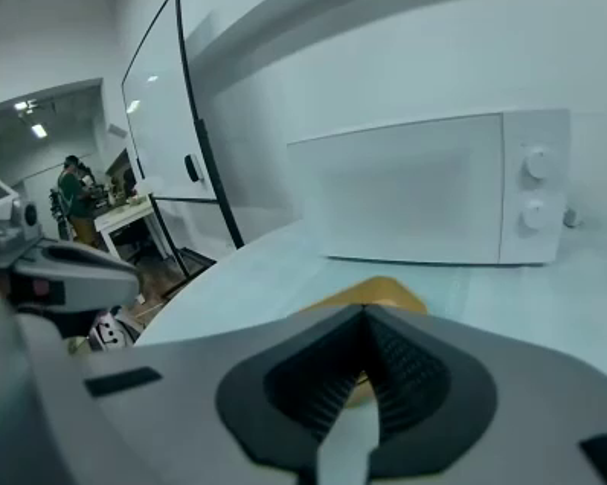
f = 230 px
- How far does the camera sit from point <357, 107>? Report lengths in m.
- It's about 0.66 metres away.
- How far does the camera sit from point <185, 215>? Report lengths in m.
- It's about 2.20 metres away.
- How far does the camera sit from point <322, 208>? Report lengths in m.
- It's about 0.43 metres away.
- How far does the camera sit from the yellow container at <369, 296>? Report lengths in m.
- It's about 0.34 metres away.
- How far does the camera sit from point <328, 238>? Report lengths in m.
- It's about 0.46 metres away.
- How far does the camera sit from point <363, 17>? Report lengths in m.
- It's about 0.49 metres away.
